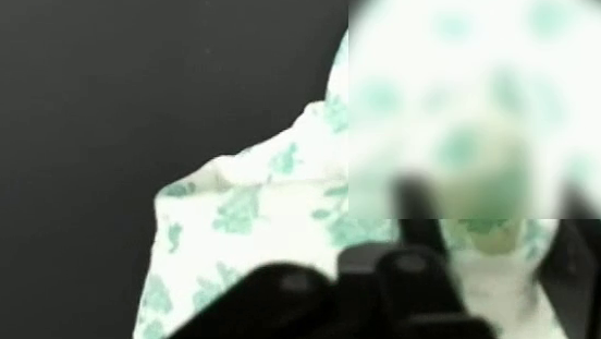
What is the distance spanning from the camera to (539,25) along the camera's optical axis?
21.9 centimetres

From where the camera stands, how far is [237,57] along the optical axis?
0.244 m

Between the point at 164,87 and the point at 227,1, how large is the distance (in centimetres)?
3.3

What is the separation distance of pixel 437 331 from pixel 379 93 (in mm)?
131

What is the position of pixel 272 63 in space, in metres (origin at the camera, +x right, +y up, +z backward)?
(-0.008, 0.032, -0.244)

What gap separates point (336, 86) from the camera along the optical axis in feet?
0.771

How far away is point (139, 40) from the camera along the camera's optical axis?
0.244 m

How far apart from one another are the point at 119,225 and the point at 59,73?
0.051 meters

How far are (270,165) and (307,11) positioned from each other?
4.8 centimetres

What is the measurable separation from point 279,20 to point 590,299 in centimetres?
13.5

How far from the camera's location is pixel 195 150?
0.826ft

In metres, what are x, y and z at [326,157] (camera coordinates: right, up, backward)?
(0.008, 0.004, -0.232)

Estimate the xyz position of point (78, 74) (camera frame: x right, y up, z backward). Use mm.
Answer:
(-68, 29, -248)

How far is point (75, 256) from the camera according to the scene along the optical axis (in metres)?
0.263

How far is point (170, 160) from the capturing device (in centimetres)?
25.3

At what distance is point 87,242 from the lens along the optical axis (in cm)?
26.1

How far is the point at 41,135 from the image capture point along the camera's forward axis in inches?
9.98
